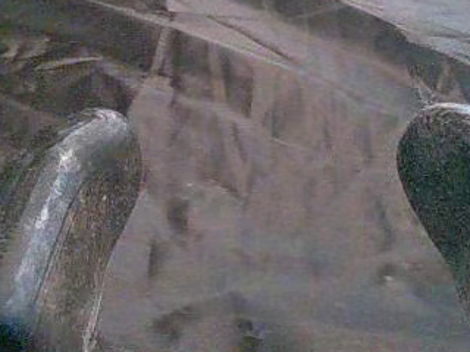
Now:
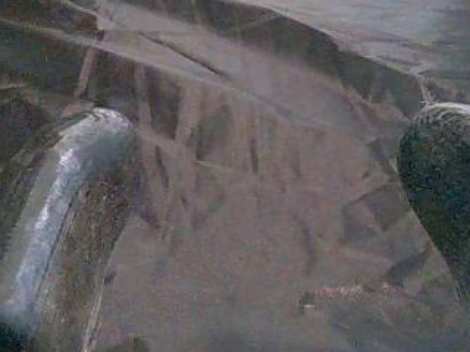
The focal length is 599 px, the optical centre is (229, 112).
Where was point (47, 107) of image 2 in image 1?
[126, 80]
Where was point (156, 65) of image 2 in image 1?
[229, 46]
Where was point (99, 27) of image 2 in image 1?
[169, 8]
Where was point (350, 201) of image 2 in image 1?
hidden
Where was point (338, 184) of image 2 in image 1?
hidden
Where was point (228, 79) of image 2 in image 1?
[298, 64]
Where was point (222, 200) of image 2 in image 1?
[298, 175]
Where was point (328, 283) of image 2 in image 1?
[404, 259]
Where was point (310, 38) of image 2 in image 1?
[377, 29]
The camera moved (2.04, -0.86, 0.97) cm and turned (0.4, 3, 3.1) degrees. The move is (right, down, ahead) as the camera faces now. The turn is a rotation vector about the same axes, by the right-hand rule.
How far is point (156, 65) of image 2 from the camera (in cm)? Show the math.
Match in image 1: (229, 46)
Lens distortion: small
With the camera's turn undone = (229, 46) rotated by (-0.4, -3, -3.1) degrees = (194, 51)
Parallax in x = 194 - 156 = 38 px
Pixels from centre = 194 - 229 = -35 px
Depth = (focal length × move right - pixels from centre × move ahead) / parallax = (599 × 2.04 - (-35) × 0.97) / 38 = (1221.96 - (-33.95)) / 38 = 1255.91 / 38 = 33.1 cm
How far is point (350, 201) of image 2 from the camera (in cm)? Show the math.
Match in image 1: hidden, so can't triangulate
Depth by eye ≈ 25.0 cm
